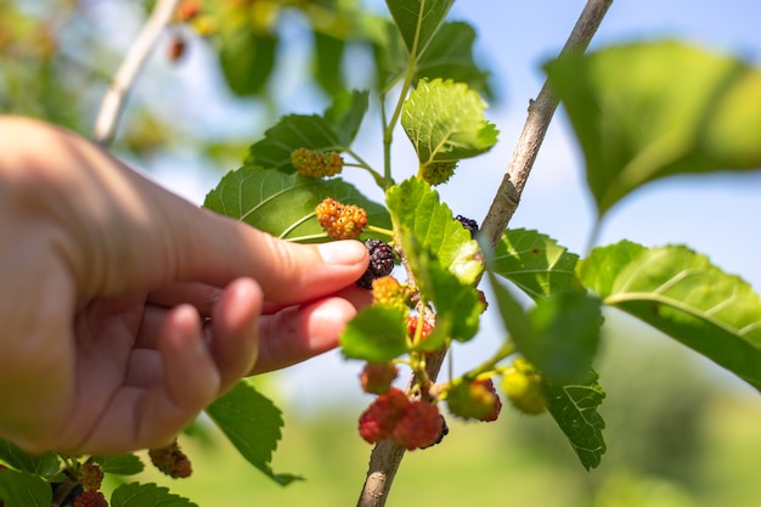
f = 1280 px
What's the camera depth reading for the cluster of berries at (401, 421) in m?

0.343

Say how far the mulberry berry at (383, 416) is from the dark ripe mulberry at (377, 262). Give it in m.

0.069

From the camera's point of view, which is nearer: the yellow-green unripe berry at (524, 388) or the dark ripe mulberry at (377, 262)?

yellow-green unripe berry

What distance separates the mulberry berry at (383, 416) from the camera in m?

0.346

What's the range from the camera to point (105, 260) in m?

0.325

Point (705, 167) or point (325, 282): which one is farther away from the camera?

point (325, 282)

